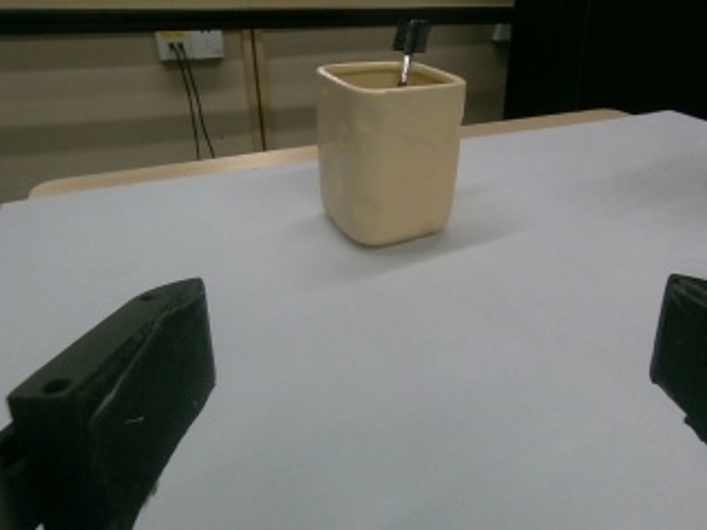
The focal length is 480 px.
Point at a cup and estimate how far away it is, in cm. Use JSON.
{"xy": [392, 155], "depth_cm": 29.7}
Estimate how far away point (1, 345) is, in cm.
24.7
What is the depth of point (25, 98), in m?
1.171
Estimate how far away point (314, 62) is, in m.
1.502
